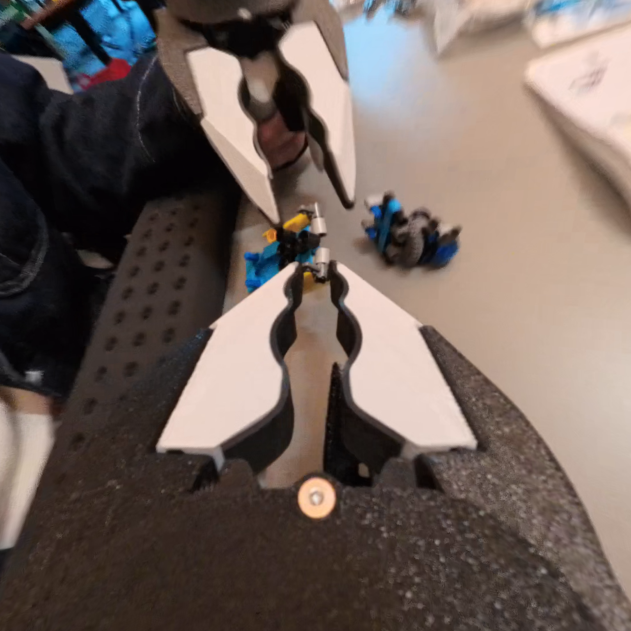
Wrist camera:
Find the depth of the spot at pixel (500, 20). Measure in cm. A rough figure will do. 27 centimetres
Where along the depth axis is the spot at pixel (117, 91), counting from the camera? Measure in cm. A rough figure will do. 28 centimetres
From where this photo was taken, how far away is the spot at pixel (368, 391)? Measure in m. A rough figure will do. 0.08 metres
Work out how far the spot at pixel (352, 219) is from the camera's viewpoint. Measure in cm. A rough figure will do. 24 centimetres
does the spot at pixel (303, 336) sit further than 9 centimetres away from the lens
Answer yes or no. yes
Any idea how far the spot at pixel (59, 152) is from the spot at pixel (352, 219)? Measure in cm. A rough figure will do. 31 centimetres
